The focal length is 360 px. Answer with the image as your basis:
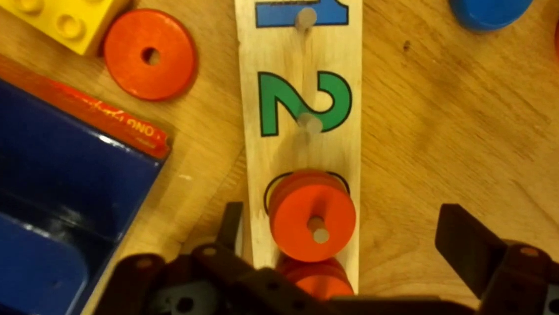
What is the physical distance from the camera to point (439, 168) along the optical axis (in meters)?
0.19

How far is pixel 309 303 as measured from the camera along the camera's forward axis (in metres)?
0.08

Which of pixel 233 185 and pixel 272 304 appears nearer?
pixel 272 304

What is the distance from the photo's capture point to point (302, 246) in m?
0.15

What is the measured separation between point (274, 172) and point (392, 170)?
0.06 meters

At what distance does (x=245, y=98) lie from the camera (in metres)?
0.16

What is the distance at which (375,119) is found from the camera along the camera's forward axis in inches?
7.05

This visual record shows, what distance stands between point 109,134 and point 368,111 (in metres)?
0.12

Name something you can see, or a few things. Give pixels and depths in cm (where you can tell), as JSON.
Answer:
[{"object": "loose orange ring", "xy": [149, 81]}, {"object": "wooden number board", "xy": [302, 51], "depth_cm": 15.8}, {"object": "blue rack", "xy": [79, 186], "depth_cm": 13.5}]

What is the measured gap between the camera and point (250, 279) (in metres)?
0.09

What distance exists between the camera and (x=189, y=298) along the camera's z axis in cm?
11.2

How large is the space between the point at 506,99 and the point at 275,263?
14.2 cm

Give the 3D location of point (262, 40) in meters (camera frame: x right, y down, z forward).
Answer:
(-0.007, -0.049, 0.156)

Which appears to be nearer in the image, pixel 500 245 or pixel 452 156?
pixel 500 245

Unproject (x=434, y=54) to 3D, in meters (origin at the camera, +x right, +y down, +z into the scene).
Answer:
(0.074, -0.049, 0.175)

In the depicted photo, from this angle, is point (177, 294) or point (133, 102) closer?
point (177, 294)

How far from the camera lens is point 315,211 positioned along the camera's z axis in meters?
0.15

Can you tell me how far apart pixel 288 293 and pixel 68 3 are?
12.8cm
